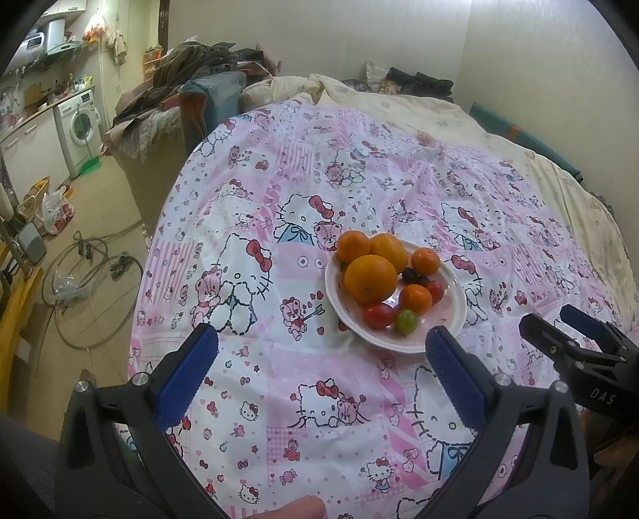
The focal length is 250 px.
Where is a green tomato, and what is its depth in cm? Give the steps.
Location: (405, 321)
Opposite edges: (399, 334), (412, 310)
Span in the image = sqrt((412 - 399)**2 + (334 - 310)**2) = 27 px
True span ~ 3.1 cm
Distance from the camera = focal length * true span / span in the image = 250 * 3.1 / 27 = 28.7 cm
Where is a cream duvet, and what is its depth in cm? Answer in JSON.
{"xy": [439, 111], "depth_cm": 107.3}
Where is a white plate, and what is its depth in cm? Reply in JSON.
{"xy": [451, 315], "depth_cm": 28.9}
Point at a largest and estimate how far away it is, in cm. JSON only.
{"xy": [370, 278], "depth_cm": 27.5}
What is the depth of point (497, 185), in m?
0.613
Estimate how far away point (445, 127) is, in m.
0.993
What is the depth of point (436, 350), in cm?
9.2
